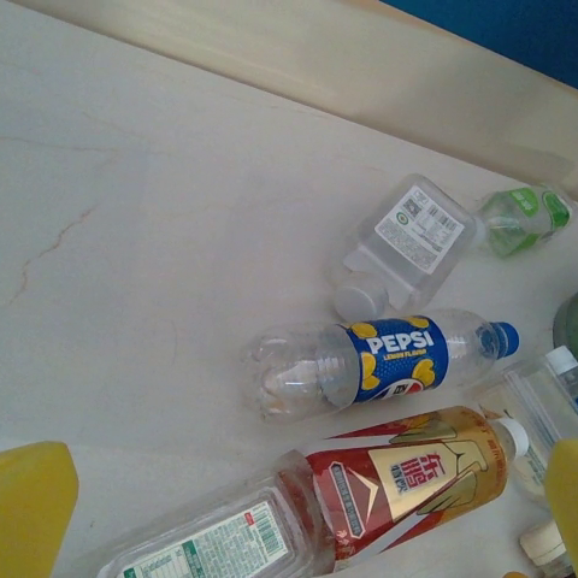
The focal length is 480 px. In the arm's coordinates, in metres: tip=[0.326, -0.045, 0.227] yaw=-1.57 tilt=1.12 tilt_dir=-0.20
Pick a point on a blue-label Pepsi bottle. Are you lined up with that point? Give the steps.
Blue-label Pepsi bottle: pixel (399, 359)
Where the gripper would land if lowered straight down: (177, 558)
Gap right in the picture ≈ 0.129 m
Gap up in the picture ≈ 0.123 m
Picture right, in the arm's axes = (cos(yaw), sin(yaw)) = (cos(-1.57), sin(-1.57)) = (0.001, -1.000)
Picture up, in the arm's axes = (-sin(yaw), cos(yaw)) = (1.000, 0.001)
Move = gap right * picture right + gap up * picture up = 0.129 * (0.001, -1.000) + 0.123 * (1.000, 0.001) = (0.123, -0.129) m
Target = tip + move = (0.326, -0.045) + (0.123, -0.129) = (0.449, -0.174) m
Distance to move = sqrt(0.123^2 + (-0.129)^2) = 0.178 m
Lined up (within 0.02 m)? 0.178 >= 0.02, so no
